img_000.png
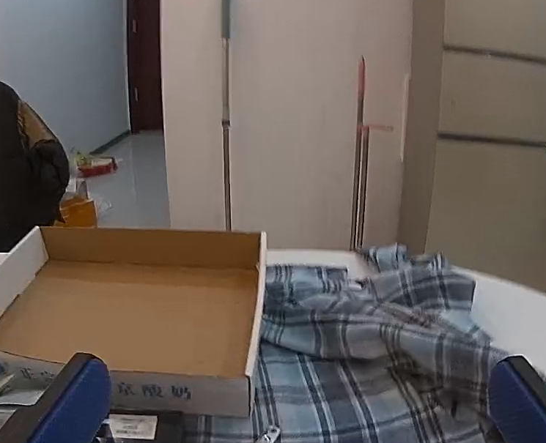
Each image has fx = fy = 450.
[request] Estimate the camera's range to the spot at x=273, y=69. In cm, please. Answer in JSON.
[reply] {"estimate_cm": 163}
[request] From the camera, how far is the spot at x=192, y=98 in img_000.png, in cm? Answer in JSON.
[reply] {"estimate_cm": 170}
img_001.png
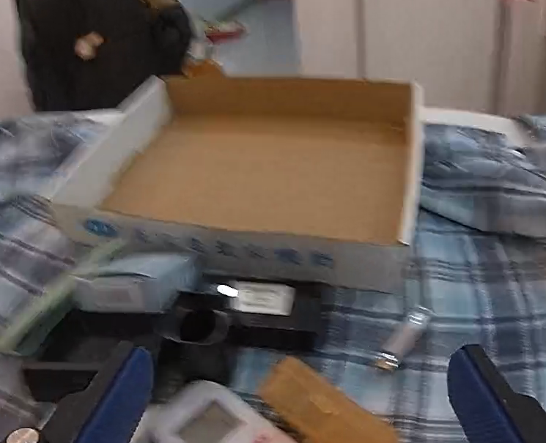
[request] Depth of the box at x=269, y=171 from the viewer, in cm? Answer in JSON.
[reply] {"estimate_cm": 34}
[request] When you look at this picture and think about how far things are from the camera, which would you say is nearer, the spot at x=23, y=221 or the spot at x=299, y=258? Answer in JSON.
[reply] {"estimate": "spot at x=299, y=258"}
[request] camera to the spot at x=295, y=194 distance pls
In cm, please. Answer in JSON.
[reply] {"estimate_cm": 32}
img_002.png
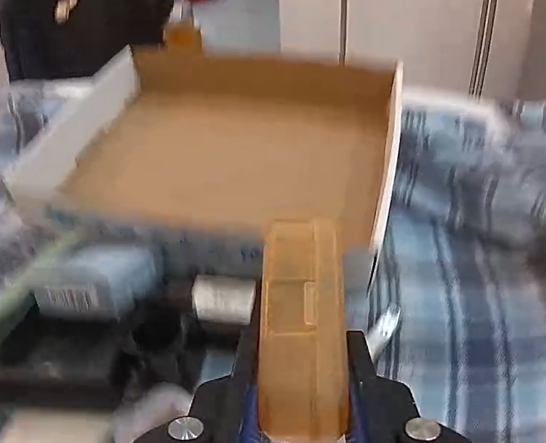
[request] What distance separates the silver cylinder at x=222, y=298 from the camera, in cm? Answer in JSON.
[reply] {"estimate_cm": 22}
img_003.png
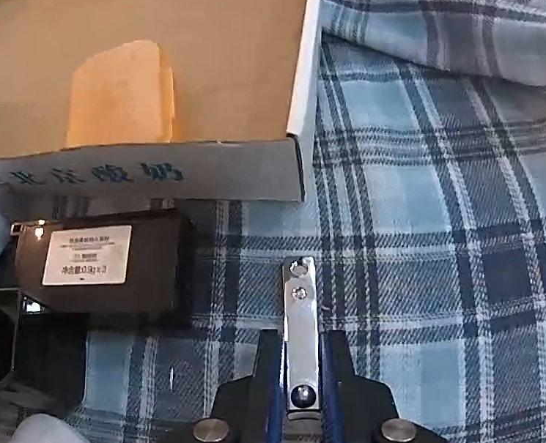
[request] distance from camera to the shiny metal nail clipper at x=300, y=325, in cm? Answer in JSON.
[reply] {"estimate_cm": 13}
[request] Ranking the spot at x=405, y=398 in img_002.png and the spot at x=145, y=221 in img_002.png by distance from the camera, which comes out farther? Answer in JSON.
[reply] {"estimate": "spot at x=145, y=221 in img_002.png"}
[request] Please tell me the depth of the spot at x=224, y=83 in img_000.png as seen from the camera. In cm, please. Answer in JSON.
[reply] {"estimate_cm": 166}
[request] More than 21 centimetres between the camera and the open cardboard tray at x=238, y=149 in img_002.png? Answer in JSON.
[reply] {"estimate": true}
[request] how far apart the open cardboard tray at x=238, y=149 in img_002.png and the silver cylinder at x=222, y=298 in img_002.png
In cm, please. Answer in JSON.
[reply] {"estimate_cm": 14}
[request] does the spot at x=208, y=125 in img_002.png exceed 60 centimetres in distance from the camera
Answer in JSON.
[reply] {"estimate": false}
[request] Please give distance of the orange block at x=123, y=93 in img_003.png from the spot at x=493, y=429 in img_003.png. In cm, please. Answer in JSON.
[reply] {"estimate_cm": 17}
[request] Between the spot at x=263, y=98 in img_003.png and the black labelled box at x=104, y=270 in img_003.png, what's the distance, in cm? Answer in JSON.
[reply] {"estimate_cm": 9}
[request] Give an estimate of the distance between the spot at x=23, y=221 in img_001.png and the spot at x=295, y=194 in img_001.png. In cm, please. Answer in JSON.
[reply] {"estimate_cm": 23}
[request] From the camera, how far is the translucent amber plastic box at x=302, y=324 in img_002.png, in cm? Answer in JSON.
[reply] {"estimate_cm": 10}
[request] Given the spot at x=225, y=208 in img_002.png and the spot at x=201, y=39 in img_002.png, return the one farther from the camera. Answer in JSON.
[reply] {"estimate": "spot at x=201, y=39 in img_002.png"}
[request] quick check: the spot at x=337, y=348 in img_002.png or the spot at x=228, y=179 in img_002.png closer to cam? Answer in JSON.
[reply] {"estimate": "spot at x=337, y=348 in img_002.png"}
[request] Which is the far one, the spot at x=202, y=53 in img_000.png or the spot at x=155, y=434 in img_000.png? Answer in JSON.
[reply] {"estimate": "spot at x=202, y=53 in img_000.png"}
